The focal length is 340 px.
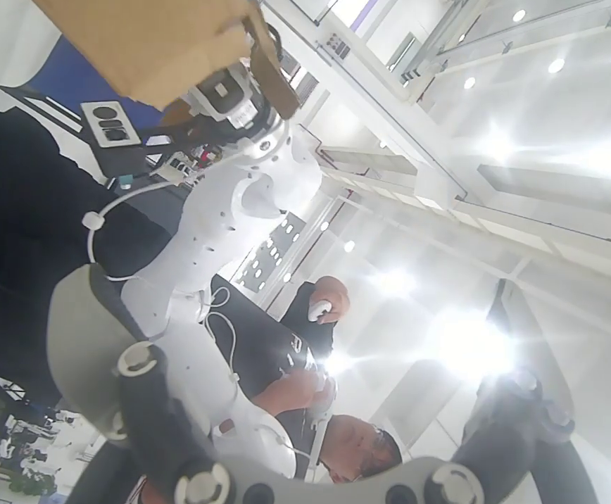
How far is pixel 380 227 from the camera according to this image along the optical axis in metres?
7.719

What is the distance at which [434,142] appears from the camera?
6.286m

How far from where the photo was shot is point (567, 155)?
14.842 feet

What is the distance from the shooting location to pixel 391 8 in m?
6.215

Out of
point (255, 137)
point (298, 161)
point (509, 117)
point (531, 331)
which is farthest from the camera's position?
point (509, 117)

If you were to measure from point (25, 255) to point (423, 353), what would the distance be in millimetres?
6175

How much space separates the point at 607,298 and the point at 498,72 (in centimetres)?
403.7

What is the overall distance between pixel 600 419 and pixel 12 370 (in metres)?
5.636

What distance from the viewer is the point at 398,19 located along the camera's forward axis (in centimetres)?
631.3

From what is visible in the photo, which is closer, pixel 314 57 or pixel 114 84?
pixel 114 84

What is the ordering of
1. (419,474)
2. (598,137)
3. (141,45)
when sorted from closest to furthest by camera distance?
(419,474) < (141,45) < (598,137)

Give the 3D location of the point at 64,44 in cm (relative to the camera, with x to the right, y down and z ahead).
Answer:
(-34.3, -29.4, 49.1)

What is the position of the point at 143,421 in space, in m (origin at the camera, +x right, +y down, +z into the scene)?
(-0.035, 0.036, 0.071)

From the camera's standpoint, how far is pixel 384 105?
6.084 meters

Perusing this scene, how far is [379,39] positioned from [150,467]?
774.5 centimetres

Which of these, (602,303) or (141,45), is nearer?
(141,45)

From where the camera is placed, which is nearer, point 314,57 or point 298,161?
point 298,161

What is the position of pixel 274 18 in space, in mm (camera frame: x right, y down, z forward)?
(-519, -3939, 5799)

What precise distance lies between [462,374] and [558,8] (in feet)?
18.579

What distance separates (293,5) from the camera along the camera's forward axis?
18.407ft

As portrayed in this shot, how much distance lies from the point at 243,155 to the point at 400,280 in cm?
681.6

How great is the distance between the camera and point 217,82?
276 millimetres

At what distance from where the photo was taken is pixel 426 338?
594.9cm
